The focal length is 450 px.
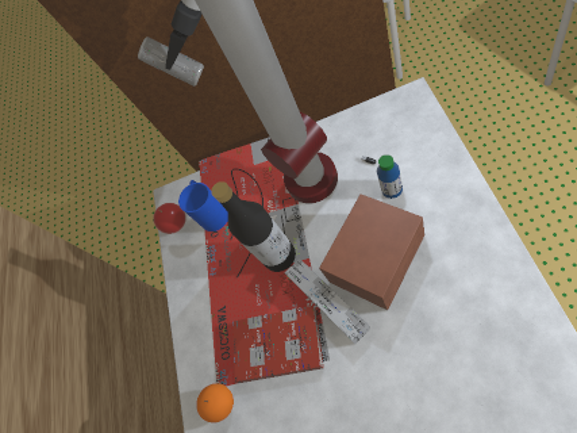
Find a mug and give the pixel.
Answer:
[208,213]

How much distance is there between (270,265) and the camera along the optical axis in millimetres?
946

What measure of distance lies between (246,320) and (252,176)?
14.16 inches

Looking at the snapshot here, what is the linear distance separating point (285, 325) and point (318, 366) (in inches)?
4.07

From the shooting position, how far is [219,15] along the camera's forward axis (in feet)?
1.964

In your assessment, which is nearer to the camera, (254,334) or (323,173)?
(254,334)

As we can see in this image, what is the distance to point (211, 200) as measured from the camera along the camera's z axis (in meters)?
1.003

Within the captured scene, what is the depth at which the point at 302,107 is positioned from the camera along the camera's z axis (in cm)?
150.4

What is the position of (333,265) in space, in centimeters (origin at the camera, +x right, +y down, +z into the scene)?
(8.5, 9.3, 84.9)

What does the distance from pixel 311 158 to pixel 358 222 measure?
0.165 meters

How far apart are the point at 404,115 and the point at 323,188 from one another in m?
0.274

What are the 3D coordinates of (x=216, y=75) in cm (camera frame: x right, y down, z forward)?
(-20.6, -40.8, 130.9)

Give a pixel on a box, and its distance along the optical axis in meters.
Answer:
(373, 251), 0.837 meters

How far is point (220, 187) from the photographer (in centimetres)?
74.1

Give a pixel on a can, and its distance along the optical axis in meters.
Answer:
(179, 66), 1.005 meters

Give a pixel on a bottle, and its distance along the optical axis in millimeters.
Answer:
[389,176], 897 millimeters

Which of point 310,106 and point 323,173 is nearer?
point 323,173

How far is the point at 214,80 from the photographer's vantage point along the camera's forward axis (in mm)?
1323

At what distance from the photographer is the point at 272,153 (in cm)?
89.2

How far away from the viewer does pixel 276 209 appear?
1050mm
